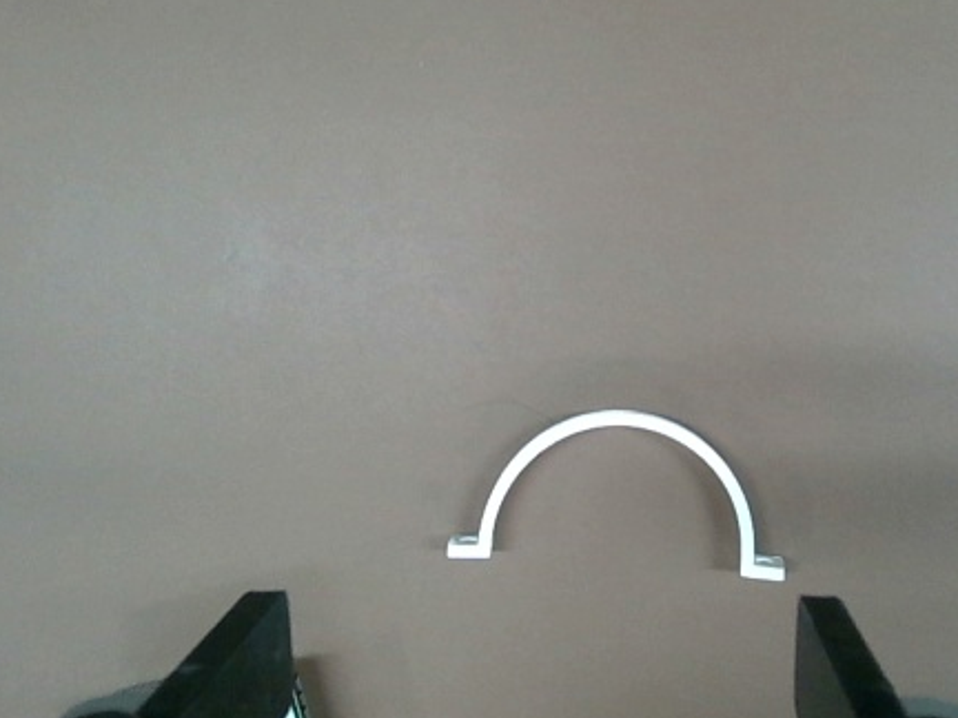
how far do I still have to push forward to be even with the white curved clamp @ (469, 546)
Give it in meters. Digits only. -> 0.331
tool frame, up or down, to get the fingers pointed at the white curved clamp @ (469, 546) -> down
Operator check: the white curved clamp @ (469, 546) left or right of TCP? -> left
